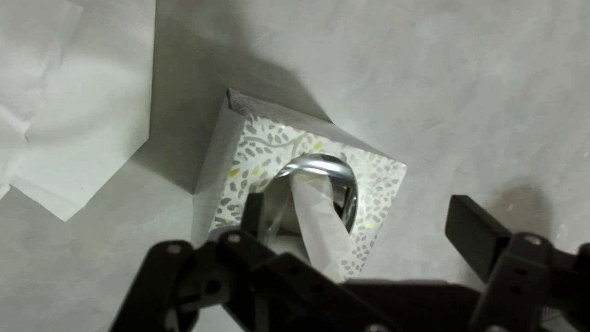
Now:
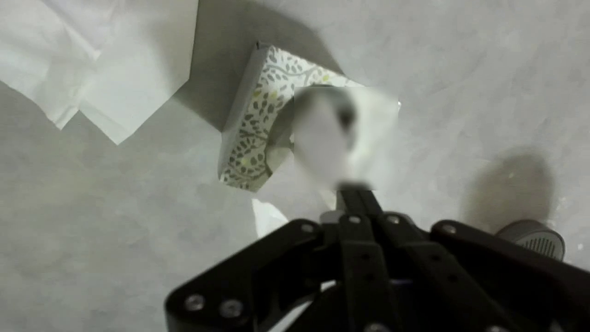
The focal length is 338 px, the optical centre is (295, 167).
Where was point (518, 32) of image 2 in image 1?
[509, 61]
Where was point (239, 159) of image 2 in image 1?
hidden
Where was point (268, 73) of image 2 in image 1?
[246, 146]
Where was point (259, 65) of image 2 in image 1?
[234, 134]
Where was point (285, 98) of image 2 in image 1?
[269, 175]
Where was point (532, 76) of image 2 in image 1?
[525, 104]
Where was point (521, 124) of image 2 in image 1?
[517, 154]
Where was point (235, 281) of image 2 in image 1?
on the gripper
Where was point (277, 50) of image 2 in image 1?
[256, 119]
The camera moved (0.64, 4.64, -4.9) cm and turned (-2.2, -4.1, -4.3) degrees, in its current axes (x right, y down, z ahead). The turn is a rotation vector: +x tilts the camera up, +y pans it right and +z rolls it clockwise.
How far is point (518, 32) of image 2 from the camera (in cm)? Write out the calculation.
In image 1: (509, 61)
Lens distortion: small
With the camera's turn undone = (509, 61) rotated by (2.2, 4.1, 4.3) degrees = (556, 59)
Disparity in x = 556 - 518 = 38 px
Pixels from centre = 556 - 295 = 261 px
Depth = (focal length · move right - pixels from centre · move ahead) / disparity = (338 · 0.64 - 261 · (-4.9)) / 38 = (216.32 - (-1278.9)) / 38 = 1495.22 / 38 = 39.3 cm
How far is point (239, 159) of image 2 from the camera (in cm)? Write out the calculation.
In image 1: hidden, so can't triangulate
Depth ≈ 25.7 cm
